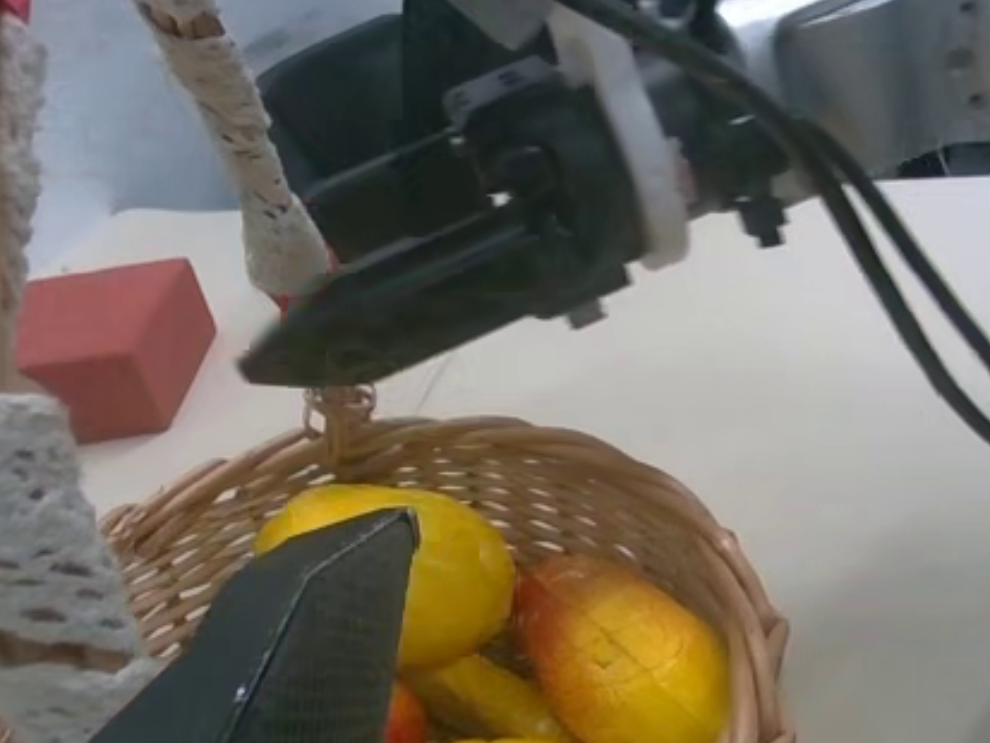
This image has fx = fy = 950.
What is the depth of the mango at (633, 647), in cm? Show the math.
True size ~ 4.2 cm
Edges: (569, 733), (672, 597)
Apparent size = sqrt((672 - 569)**2 + (733 - 597)**2) = 171 px
Distance = focal length * true size / apparent size = 950 * 4.2 / 171 = 23.3 cm
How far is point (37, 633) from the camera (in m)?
0.077
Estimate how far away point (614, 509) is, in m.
0.255
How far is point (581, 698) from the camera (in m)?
0.230
